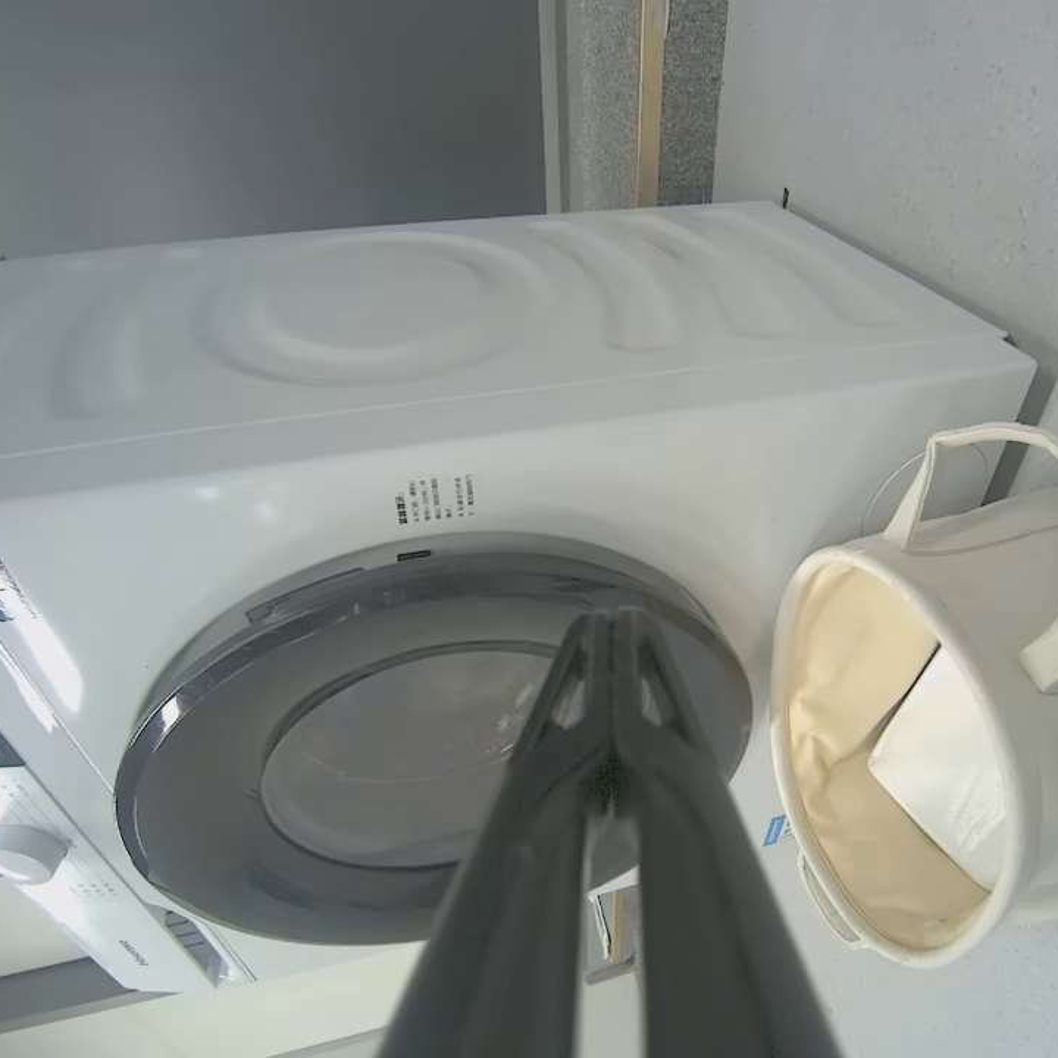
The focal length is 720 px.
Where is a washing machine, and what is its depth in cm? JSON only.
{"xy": [178, 538], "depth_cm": 43.7}
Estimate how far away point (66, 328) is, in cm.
57.7
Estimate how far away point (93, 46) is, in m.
0.900
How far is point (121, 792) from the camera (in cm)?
49.5
